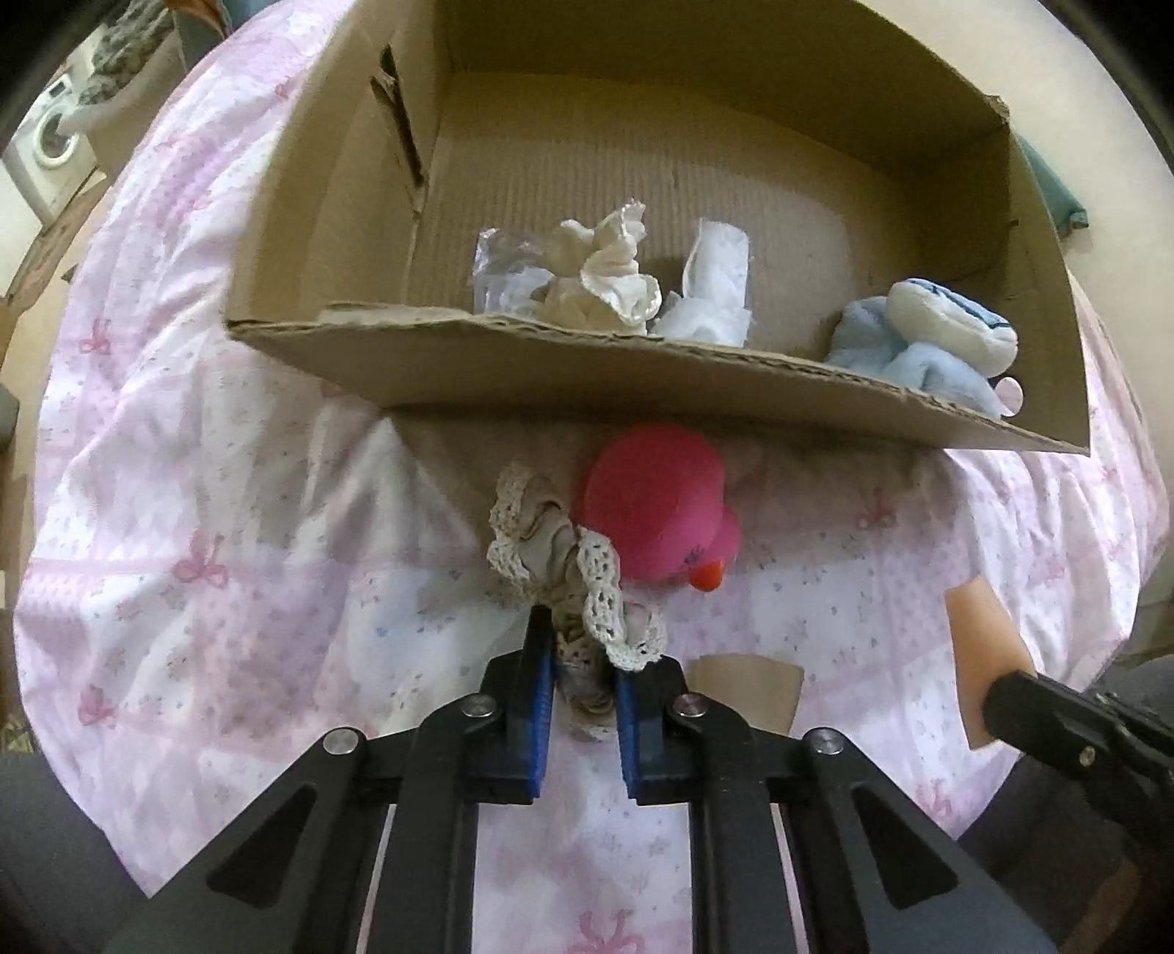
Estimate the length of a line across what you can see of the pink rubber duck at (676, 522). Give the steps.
True size: about 5.0 cm
Edge pixels: (612, 441), (721, 578)
Size in the image = sqrt((721 - 612)^2 + (578 - 441)^2) = 175 px
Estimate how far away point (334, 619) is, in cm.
11.5
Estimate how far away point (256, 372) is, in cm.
11.9
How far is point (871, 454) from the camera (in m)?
0.166
